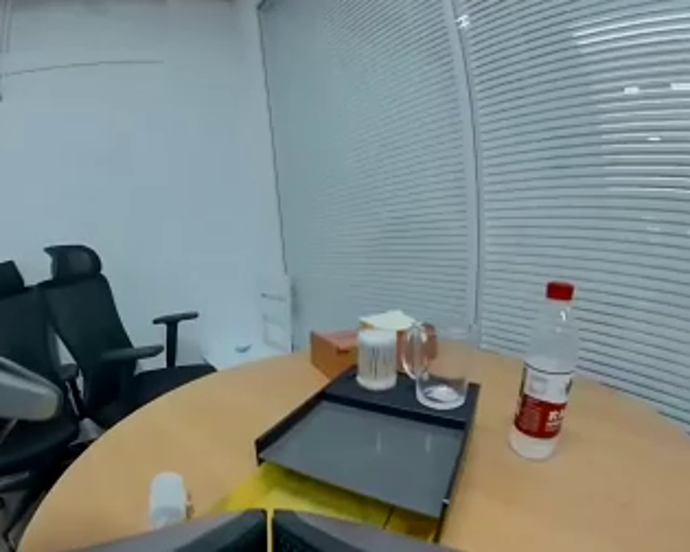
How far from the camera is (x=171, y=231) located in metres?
1.630

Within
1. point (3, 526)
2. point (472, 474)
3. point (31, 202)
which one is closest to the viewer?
point (472, 474)

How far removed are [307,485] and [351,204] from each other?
3.728 feet

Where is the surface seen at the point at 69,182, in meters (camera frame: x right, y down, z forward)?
(-1.328, -0.542, 1.319)

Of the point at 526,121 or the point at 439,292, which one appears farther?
the point at 439,292

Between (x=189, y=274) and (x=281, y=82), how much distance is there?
3.657 ft

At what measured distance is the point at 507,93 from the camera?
81.1 centimetres

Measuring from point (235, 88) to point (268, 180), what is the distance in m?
0.641

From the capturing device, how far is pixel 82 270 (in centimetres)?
121.2

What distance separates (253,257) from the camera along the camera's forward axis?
185.8cm

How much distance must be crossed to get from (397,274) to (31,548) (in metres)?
1.167

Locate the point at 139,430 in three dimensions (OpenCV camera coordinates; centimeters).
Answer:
(-34.4, 25.2, 44.3)

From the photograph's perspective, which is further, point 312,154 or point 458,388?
point 312,154

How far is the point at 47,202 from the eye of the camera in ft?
4.114

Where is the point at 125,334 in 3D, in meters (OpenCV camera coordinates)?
(-1.115, 0.260, 1.440)

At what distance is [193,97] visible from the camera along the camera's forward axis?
1700mm

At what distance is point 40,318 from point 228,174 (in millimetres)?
1251

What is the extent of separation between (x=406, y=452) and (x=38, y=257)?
5.970 feet

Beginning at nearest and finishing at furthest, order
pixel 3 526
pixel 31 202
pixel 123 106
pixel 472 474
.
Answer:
pixel 472 474
pixel 3 526
pixel 31 202
pixel 123 106

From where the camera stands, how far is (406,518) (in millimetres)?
286

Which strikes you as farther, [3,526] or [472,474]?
[3,526]

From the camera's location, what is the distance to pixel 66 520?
0.227 metres

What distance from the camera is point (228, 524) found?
0.078m
